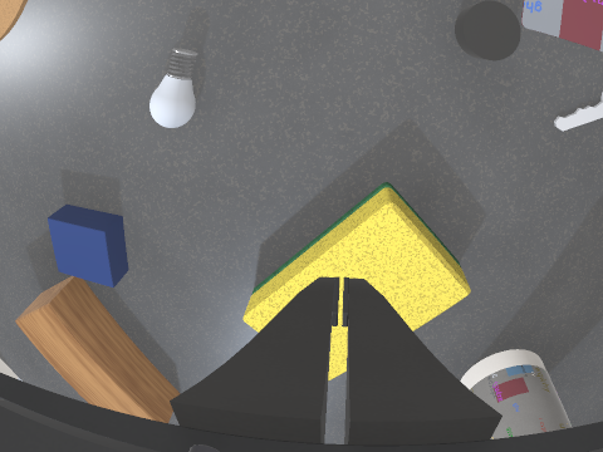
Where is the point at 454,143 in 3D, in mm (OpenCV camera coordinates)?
(71, -39, 164)

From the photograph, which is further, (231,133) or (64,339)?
(64,339)

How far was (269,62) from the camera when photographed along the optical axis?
0.159 meters

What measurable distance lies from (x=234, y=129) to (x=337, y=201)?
61mm

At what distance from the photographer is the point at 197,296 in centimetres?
22.5

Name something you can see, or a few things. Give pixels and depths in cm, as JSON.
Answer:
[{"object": "bulb", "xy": [175, 92], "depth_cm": 15.2}, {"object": "block", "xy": [89, 244], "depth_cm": 19.3}, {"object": "cap", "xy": [488, 30], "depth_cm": 12.7}, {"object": "sponge", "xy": [373, 256], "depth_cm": 16.5}]

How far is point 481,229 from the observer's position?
0.182 meters

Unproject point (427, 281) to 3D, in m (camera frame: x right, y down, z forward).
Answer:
(0.058, 0.026, 0.167)

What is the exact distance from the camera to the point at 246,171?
0.184 metres

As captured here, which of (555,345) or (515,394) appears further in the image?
(555,345)

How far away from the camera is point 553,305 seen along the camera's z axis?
0.198 meters

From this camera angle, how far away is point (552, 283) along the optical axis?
191 mm

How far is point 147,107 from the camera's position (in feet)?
0.574

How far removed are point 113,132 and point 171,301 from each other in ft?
0.358

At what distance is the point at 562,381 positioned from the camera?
22.8 cm

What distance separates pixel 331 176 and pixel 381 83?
1.96 inches

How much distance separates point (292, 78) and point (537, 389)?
0.221m
